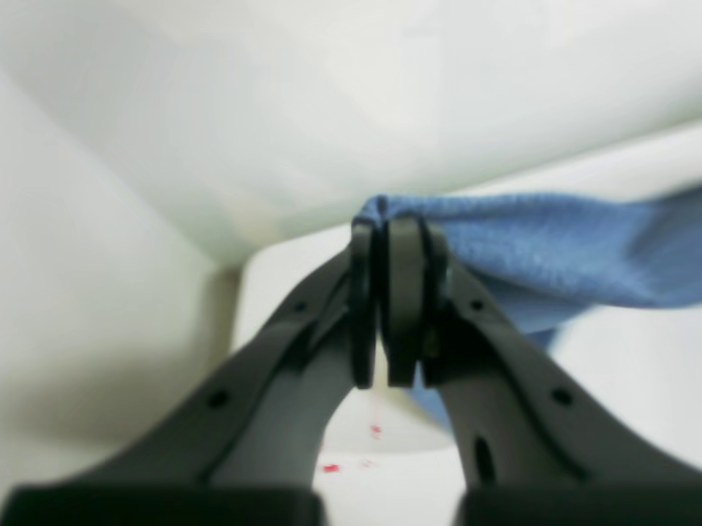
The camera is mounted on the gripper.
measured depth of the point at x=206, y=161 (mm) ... 596
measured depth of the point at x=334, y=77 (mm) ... 493
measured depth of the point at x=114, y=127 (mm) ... 550
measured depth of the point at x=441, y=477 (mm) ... 400
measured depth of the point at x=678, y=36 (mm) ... 430
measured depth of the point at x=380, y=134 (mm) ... 555
